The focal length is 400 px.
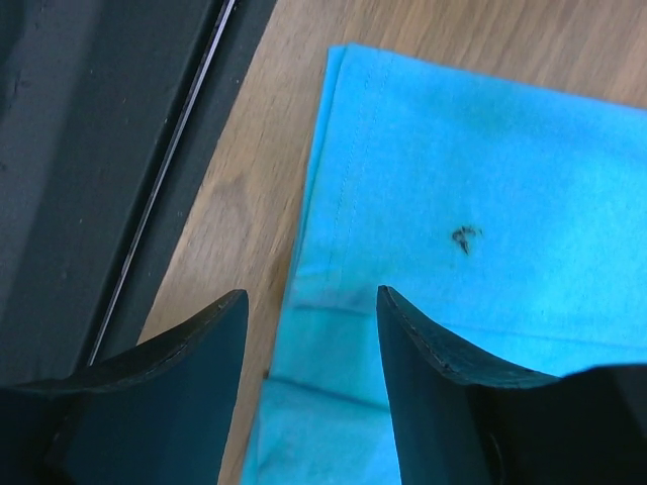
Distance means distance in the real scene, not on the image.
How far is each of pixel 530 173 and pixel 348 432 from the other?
140 millimetres

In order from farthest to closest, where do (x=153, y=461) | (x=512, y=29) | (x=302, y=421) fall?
(x=302, y=421)
(x=512, y=29)
(x=153, y=461)

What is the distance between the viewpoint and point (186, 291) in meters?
0.18

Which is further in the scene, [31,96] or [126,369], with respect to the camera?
[31,96]

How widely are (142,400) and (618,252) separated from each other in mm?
186

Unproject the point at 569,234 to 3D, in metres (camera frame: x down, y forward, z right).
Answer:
(-0.004, 0.167, 0.103)

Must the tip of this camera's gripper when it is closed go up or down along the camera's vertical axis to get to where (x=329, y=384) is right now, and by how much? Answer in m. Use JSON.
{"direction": "down", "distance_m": 0.044}

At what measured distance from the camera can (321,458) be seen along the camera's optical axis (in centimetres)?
18.7

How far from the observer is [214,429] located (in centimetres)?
10.7

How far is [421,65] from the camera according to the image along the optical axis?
15.9 cm

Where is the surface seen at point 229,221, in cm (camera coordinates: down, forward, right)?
(-1.0, 17.4, -4.2)

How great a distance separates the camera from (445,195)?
6.52 inches

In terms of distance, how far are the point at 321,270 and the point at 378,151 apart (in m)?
0.06

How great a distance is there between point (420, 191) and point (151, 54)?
12.5 centimetres

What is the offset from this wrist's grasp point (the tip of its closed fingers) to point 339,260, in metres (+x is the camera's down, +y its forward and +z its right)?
(-0.013, 0.022, 0.011)

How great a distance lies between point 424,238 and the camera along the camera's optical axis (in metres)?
0.17

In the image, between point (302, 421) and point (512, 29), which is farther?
point (302, 421)

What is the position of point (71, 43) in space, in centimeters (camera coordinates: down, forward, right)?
(-8.3, 16.3, -10.5)

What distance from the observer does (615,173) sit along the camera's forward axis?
16.1 centimetres

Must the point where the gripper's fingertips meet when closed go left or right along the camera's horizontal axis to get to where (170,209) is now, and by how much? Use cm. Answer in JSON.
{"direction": "left", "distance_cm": 6.3}

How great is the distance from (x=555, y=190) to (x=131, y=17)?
0.616ft

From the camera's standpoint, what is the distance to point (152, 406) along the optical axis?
70mm

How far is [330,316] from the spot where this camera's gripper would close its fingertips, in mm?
31

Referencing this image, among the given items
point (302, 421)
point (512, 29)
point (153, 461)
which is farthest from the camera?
point (302, 421)

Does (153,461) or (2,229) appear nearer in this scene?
(153,461)

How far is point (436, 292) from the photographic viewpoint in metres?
0.17

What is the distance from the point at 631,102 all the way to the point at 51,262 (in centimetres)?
25.8
